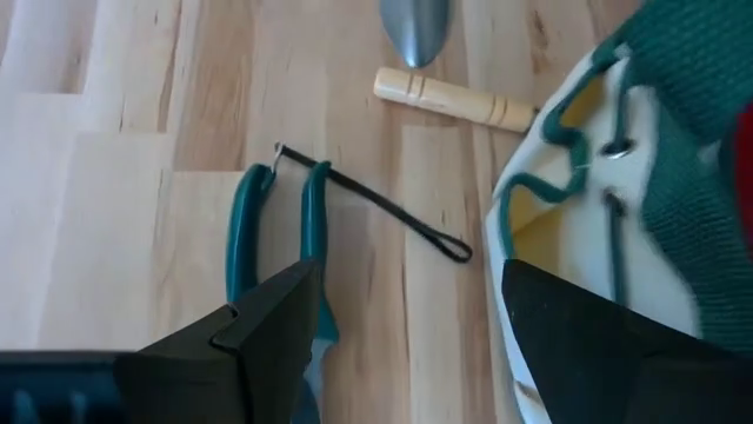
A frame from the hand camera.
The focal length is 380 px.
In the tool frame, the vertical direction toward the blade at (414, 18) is up.
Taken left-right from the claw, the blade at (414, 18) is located 1.2 cm to the right.
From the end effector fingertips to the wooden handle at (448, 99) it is 14.5 cm.
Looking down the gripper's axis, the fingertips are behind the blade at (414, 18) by 17.5 cm.
